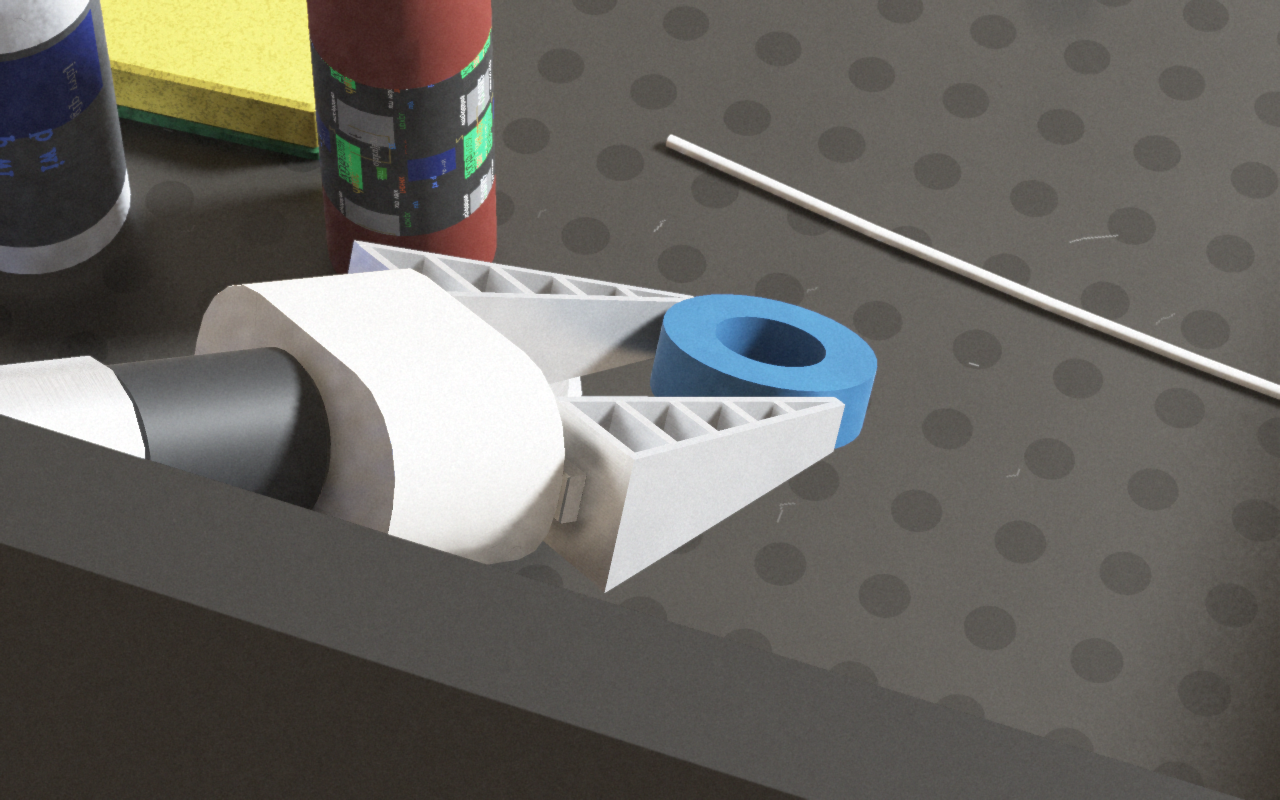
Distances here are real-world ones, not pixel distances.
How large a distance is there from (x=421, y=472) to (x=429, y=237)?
34.2 cm

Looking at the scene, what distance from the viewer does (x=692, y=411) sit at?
3.013ft

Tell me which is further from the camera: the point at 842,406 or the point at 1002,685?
the point at 1002,685

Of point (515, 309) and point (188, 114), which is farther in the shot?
point (188, 114)

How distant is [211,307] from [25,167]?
0.289m

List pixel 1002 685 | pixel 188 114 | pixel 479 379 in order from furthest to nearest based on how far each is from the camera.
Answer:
1. pixel 188 114
2. pixel 1002 685
3. pixel 479 379

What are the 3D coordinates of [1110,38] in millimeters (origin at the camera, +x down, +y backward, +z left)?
(-135, -1295, -175)

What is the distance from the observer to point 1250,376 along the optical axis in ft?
3.929

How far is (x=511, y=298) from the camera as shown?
95.1cm

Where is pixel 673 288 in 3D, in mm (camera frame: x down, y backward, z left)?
(-39, -1221, -12)

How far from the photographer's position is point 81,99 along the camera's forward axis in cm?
116.5

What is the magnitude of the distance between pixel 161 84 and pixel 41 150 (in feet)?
0.270

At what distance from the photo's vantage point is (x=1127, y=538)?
116.2 cm

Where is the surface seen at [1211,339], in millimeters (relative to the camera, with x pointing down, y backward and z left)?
(-21, -1212, -199)

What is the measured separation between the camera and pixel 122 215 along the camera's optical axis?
4.039 ft

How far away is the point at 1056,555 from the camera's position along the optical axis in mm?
1158

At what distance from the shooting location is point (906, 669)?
3.708ft

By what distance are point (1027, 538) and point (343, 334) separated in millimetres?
358

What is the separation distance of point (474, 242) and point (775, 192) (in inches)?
4.55

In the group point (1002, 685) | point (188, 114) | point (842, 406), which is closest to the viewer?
point (842, 406)

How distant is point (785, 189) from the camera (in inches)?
48.94

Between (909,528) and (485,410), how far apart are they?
1.072ft

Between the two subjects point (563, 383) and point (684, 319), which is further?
point (563, 383)
